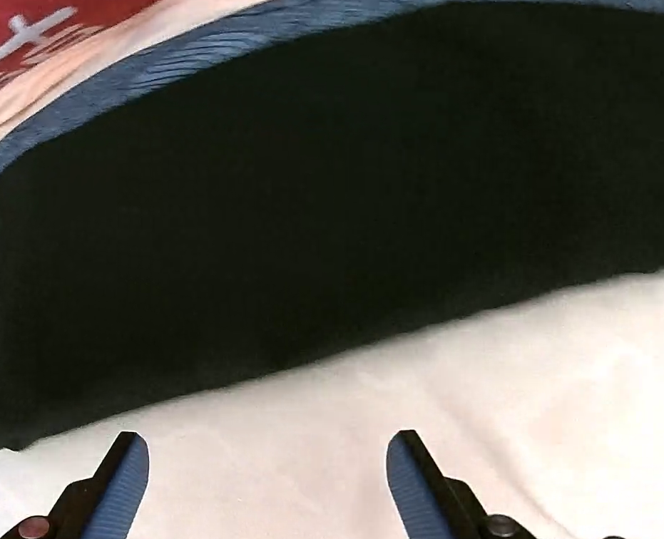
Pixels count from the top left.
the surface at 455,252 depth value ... 15 centimetres
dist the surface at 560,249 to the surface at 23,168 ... 30 centimetres
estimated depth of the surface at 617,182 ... 14 centimetres
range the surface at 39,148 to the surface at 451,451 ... 29 centimetres
